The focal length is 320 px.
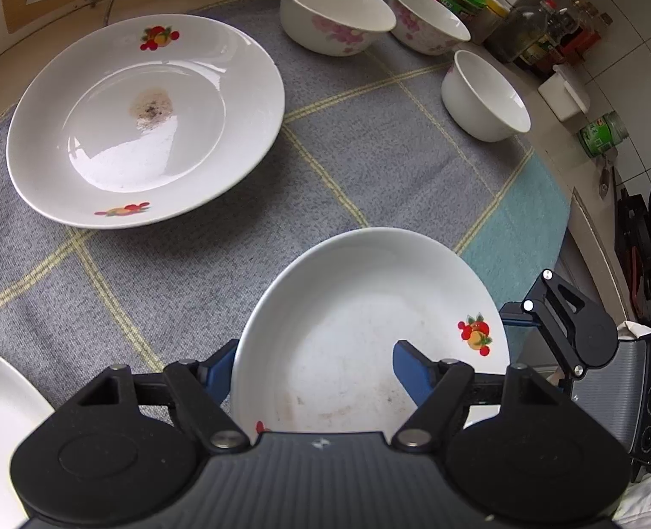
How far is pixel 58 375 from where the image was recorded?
0.375 ft

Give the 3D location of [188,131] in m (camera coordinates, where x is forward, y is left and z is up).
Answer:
(0.175, 0.086, 0.085)

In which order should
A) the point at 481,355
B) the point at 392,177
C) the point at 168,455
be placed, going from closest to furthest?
1. the point at 168,455
2. the point at 481,355
3. the point at 392,177

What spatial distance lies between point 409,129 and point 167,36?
0.712 ft

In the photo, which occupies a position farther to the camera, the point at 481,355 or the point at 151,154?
the point at 481,355

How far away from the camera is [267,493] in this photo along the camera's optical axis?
4.4cm

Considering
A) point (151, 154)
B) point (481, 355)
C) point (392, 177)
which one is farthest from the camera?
point (392, 177)

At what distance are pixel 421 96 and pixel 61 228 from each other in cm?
32.4

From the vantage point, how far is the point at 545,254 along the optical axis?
29.3 centimetres

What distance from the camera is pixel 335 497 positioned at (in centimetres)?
4.4

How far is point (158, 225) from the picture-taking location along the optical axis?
0.528 feet

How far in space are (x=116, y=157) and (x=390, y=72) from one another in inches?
10.24

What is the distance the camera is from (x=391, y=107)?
0.840ft

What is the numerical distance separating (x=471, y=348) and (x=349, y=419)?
91mm

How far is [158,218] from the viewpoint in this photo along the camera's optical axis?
12.9 cm

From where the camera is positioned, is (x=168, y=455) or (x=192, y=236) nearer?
(x=168, y=455)

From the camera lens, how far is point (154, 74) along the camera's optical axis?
0.574ft

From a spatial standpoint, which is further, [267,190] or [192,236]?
[267,190]

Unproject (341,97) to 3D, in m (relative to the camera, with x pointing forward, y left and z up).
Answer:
(0.237, -0.013, 0.137)

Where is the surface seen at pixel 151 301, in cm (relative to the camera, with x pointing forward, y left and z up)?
(14.9, 9.1, -1.9)

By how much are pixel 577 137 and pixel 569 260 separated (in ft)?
1.050

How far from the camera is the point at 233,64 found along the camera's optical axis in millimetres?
185

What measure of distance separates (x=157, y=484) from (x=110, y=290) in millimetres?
133
